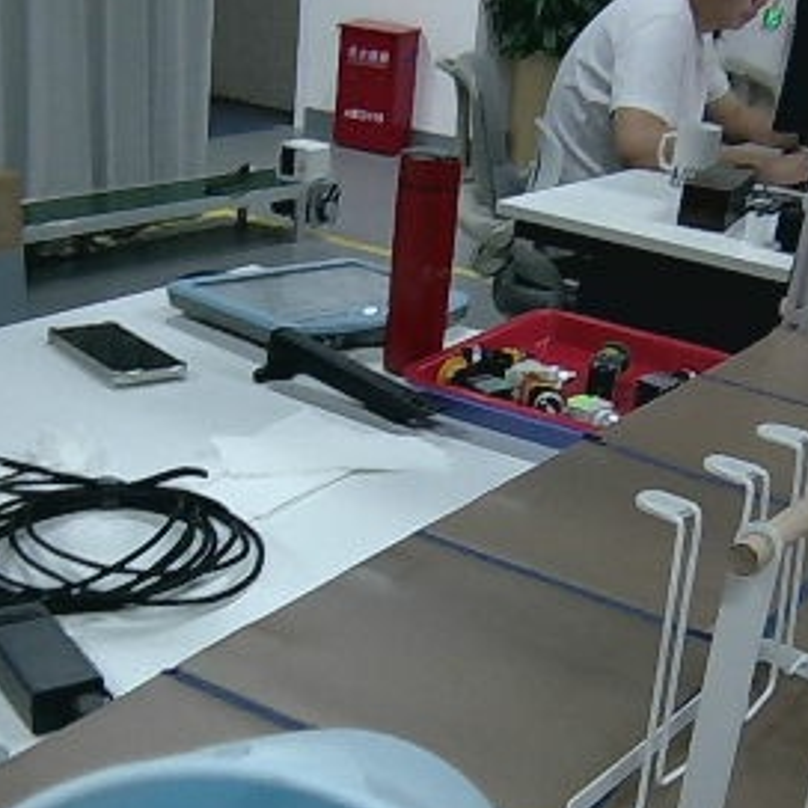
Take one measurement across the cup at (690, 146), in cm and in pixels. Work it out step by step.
True size ≈ 12.6 cm
Endpoints: (660, 166), (720, 128)
Apparent size = sqrt((720 - 660)^2 + (166 - 128)^2) = 71 px
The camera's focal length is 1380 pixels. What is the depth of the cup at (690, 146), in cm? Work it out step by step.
Distance from the camera = focal length * true size / apparent size = 1380 * 12.6 / 71 = 244.9 cm
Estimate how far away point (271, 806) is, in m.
0.21
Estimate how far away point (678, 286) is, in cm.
217.2
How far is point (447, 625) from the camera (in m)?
0.82
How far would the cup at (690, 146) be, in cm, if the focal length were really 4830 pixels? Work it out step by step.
Distance from the camera = focal length * true size / apparent size = 4830 * 12.6 / 71 = 857.2 cm
